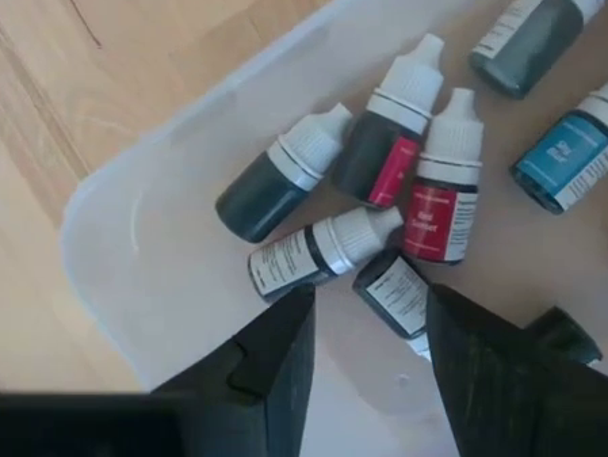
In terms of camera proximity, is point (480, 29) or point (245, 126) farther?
point (245, 126)

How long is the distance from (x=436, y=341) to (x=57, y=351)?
154 mm

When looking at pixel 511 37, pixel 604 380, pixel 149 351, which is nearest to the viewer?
pixel 604 380

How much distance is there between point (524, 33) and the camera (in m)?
0.107

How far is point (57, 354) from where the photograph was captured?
0.180 meters

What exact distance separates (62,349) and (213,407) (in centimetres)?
16.5

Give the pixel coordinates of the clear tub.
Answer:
(160, 213)

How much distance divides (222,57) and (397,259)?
0.082m

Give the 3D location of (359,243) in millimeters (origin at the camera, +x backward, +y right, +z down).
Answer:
(-125, 16, 4)

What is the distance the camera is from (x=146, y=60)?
0.470ft

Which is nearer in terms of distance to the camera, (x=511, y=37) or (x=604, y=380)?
(x=604, y=380)

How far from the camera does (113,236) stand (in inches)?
6.34

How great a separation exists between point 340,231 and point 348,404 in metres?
0.074

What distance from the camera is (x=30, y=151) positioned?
0.523 ft

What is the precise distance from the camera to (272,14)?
0.132 metres

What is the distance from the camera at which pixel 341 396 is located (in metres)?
0.161

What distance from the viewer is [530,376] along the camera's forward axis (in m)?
0.059

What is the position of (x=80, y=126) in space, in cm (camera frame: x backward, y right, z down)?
(-15.3, -7.6, -3.4)
